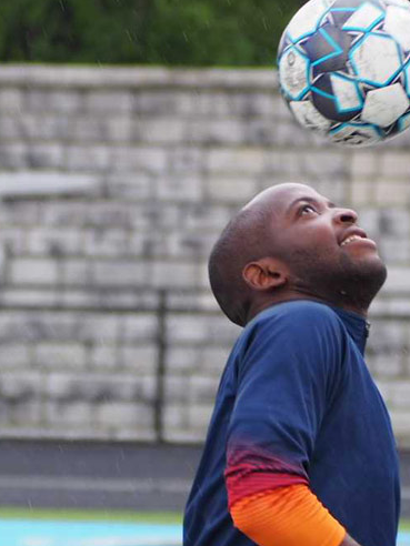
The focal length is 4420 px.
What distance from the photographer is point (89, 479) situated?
132 feet

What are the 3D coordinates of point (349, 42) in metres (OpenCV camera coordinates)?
(0.39, -0.62, 11.91)

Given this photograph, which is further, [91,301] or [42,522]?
[91,301]

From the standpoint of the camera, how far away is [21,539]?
30.9 metres

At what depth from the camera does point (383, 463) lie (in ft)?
24.1

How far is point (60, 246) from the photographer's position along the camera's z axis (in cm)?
4940

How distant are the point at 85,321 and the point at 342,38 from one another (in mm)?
37148

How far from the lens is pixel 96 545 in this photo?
30.3 m

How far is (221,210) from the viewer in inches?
1933

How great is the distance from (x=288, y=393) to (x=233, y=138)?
4211 cm

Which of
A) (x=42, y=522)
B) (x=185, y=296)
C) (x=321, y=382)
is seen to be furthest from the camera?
(x=185, y=296)

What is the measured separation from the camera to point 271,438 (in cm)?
685

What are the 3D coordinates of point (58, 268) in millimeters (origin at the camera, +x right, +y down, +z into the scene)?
(-1638, -56, 49400)

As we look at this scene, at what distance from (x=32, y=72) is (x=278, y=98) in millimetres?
2912

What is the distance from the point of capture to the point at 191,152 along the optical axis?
49229 mm

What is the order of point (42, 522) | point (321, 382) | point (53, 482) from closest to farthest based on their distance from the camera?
1. point (321, 382)
2. point (42, 522)
3. point (53, 482)

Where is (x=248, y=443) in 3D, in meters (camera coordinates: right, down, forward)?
(0.07, 0.27, 6.89)

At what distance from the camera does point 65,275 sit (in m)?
49.4

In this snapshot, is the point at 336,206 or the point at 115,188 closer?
the point at 336,206

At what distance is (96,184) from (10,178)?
0.96 m

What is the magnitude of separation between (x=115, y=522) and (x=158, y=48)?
36.0 metres

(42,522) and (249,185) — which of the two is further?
(249,185)

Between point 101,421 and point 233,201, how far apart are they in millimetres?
2861
